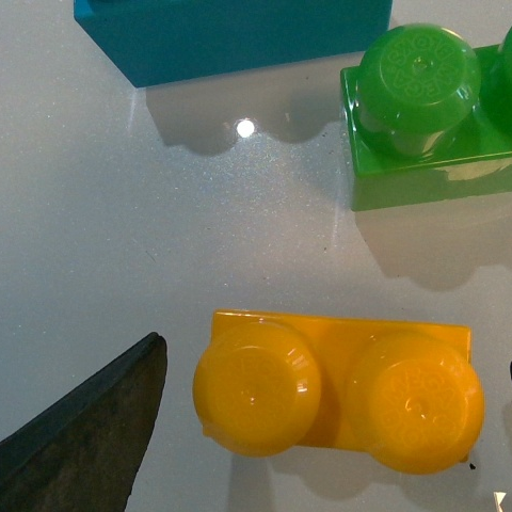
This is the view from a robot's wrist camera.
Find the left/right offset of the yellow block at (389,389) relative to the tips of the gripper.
Close to 8 mm right.
